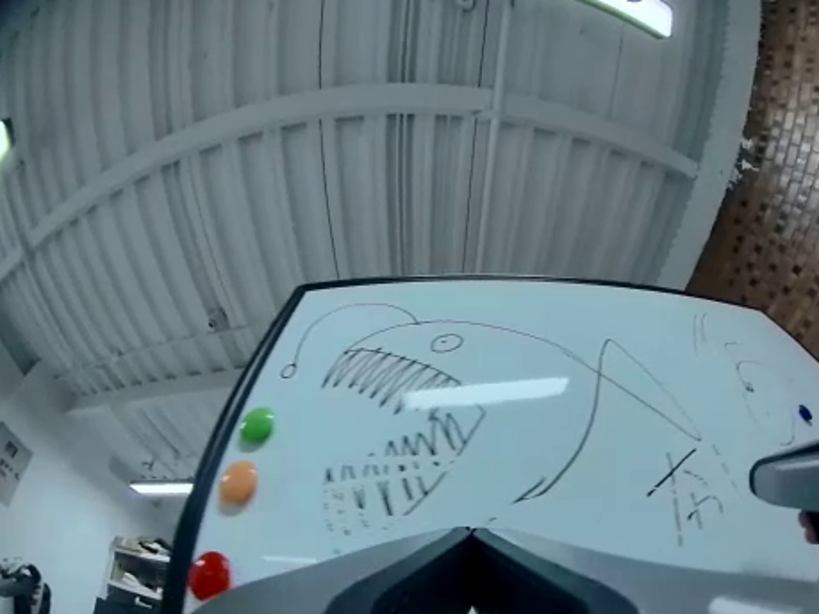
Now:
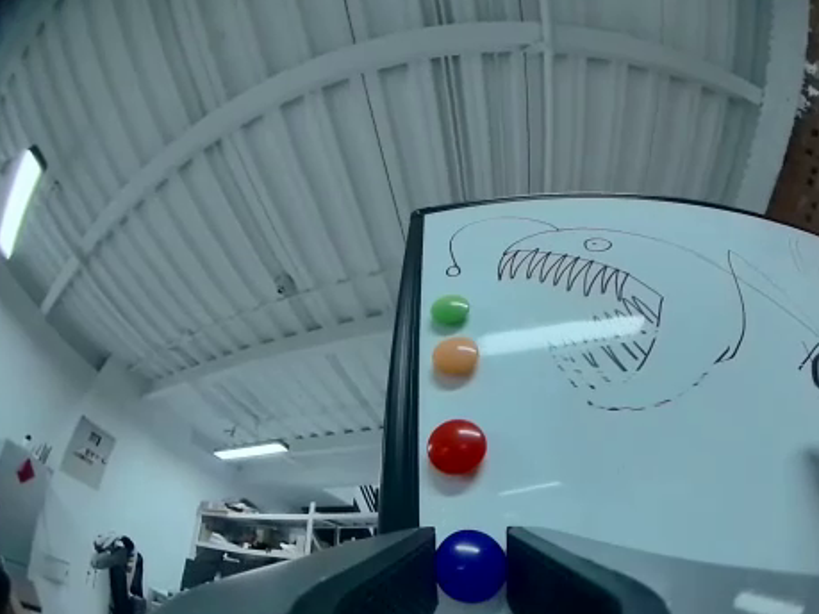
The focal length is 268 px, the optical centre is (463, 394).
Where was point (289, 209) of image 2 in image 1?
[231, 244]
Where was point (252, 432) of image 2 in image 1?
[170, 468]
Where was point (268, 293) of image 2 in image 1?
[200, 325]
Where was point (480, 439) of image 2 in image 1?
[225, 576]
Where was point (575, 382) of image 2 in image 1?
[332, 525]
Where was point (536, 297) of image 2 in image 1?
[345, 411]
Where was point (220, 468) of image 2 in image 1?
[136, 502]
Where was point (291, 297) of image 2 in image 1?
[222, 332]
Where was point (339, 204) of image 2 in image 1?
[280, 246]
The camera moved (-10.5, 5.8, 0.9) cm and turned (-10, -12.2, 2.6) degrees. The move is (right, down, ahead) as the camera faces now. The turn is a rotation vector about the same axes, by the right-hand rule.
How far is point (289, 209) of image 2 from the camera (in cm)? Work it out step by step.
Match in image 1: (231, 244)
Lens distortion: too large to triangulate
Estimated depth: about 118.5 cm
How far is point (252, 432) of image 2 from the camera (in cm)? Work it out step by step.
Match in image 1: (170, 468)
Lens distortion: too large to triangulate
Estimated depth: about 284.6 cm
